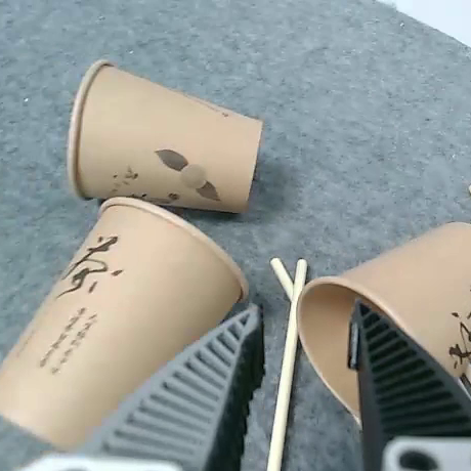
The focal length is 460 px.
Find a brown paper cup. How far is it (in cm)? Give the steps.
Position in the image: (148, 142)
Edge pixels: (71, 125), (256, 157)
Span in pixels = sqrt((256 - 71)^2 + (157 - 125)^2) = 188 px
True span: about 7.9 cm
Depth = focal length * true span / span in pixels = 460 * 7.9 / 188 = 19.3 cm
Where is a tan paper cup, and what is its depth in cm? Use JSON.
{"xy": [148, 284], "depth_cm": 15.4}
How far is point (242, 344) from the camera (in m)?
0.11
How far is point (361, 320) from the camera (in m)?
0.12
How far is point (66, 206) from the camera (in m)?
0.24
